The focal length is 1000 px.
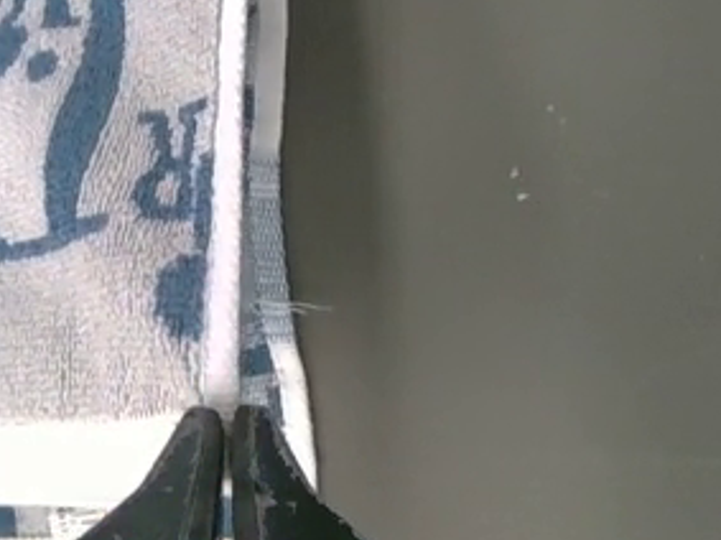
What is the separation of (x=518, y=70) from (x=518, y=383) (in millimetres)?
67

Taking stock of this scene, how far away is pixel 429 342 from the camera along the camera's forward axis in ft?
0.729

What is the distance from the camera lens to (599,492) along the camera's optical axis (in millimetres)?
221

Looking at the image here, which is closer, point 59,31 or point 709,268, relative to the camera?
point 59,31

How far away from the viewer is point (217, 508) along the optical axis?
106 mm

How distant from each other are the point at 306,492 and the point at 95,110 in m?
0.105

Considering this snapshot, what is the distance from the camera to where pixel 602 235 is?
215mm

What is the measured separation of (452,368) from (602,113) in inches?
2.45

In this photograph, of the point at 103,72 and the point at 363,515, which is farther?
the point at 363,515

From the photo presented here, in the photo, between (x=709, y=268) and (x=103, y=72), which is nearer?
(x=103, y=72)

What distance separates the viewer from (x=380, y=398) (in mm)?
225

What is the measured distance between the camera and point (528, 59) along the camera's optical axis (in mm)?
214

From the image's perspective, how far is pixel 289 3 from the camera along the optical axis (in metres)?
0.220

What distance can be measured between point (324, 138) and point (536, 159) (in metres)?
0.045

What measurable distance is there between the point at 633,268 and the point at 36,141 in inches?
4.88

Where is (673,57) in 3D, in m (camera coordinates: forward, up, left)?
(0.210, 0.043, -0.063)

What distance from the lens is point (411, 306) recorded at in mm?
222

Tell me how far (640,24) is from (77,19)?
0.113 metres

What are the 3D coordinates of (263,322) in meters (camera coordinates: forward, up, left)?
(0.223, -0.012, 0.022)

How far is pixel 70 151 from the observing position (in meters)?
0.183

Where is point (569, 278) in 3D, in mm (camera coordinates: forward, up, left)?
(217, -2, -44)
